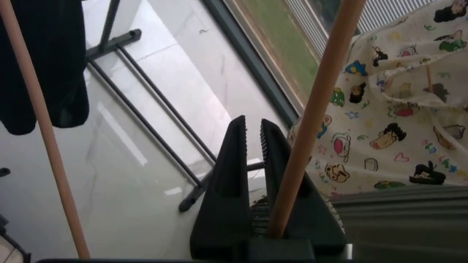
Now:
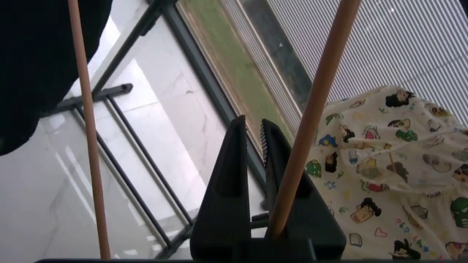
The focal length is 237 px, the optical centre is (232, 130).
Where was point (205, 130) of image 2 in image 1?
[223, 71]
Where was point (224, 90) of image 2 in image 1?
[241, 24]
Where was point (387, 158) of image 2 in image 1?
[424, 79]
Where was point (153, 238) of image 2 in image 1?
[184, 180]
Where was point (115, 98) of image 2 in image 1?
[126, 47]
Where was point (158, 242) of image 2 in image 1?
[189, 183]
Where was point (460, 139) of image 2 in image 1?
out of view
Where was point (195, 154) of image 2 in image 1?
[216, 97]
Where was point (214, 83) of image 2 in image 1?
[229, 18]
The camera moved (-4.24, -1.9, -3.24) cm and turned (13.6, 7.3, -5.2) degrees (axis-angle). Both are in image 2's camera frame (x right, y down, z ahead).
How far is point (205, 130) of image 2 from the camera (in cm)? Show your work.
Same point in image 1: (223, 71)
Lens distortion: small
Corrected for the turn = (223, 71) rotated by (-13.6, -7.3, 5.2) degrees = (196, 126)
Shift in x = 196 - 205 = -9 px, too small to triangulate
Estimated depth ≈ 134.4 cm
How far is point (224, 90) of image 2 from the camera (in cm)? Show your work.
Same point in image 1: (241, 24)
Lens distortion: small
Corrected for the turn = (241, 24) rotated by (-13.6, -7.3, 5.2) degrees = (218, 86)
Shift in x = 218 - 224 = -6 px, too small to triangulate
Estimated depth ≈ 147.9 cm
